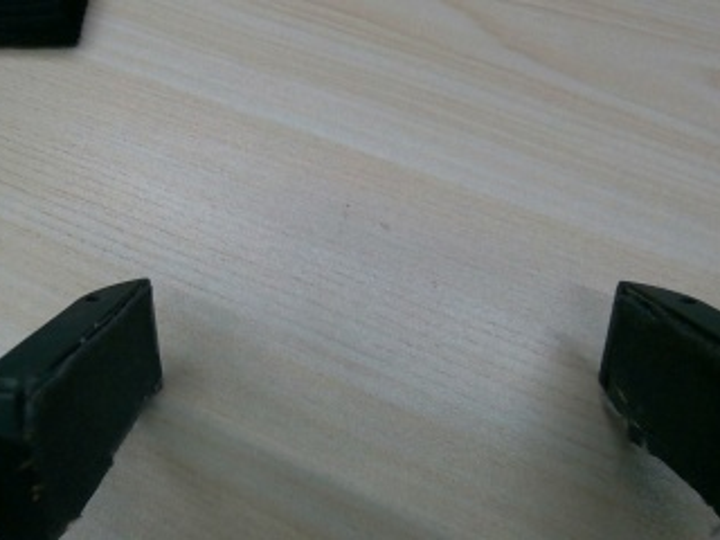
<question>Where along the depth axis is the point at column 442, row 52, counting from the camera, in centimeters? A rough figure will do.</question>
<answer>About 14cm.</answer>
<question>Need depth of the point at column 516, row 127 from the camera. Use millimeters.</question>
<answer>About 133mm.</answer>
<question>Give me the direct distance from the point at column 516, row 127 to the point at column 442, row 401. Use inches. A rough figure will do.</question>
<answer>About 3in.</answer>
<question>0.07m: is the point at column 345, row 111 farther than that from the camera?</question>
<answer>Yep.</answer>
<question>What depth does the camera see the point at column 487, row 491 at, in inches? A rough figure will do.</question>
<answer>About 4in.</answer>
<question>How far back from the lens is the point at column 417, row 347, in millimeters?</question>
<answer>About 105mm.</answer>
